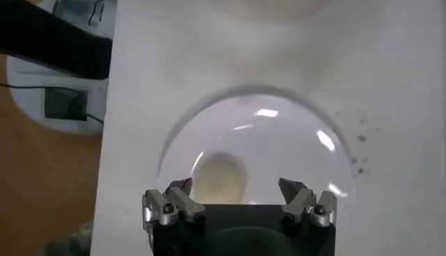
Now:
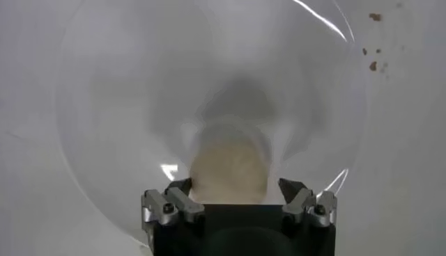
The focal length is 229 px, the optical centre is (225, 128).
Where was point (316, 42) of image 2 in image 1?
[323, 154]
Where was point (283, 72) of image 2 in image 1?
[301, 172]
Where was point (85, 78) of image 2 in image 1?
[173, 171]
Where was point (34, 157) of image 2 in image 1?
[134, 220]
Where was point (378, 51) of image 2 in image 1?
[364, 161]
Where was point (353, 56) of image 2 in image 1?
[348, 165]
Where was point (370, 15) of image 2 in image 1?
[359, 137]
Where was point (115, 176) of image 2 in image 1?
hidden
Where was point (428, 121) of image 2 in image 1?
[400, 211]
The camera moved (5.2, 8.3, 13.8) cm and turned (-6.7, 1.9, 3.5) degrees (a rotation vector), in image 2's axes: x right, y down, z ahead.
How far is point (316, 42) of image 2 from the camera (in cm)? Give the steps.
In image 1: (323, 154)
Lens distortion: small
With the camera's turn undone = (323, 154) rotated by (6.7, -1.9, -3.5) degrees = (314, 121)
Disparity in y = 121 − 42 = 79 px
Pixels from centre = 121 − 128 = -7 px
Depth = (focal length × move down − pixels from centre × move ahead) / disparity = (229 × 8.3 − (-7) × 13.8) / 79 = (1900.7 − (-96.6)) / 79 = 1997.3 / 79 = 25.3 cm
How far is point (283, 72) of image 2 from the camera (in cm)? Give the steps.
In image 1: (301, 172)
Lens distortion: small
With the camera's turn undone = (301, 172) rotated by (6.7, -1.9, -3.5) degrees = (293, 140)
Disparity in y = 140 − 72 = 68 px
Pixels from centre = 140 − 128 = 12 px
Depth = (focal length × move down − pixels from centre × move ahead) / disparity = (229 × 8.3 − 12 × 13.8) / 68 = (1900.7 − 165.6) / 68 = 1735.1 / 68 = 25.5 cm
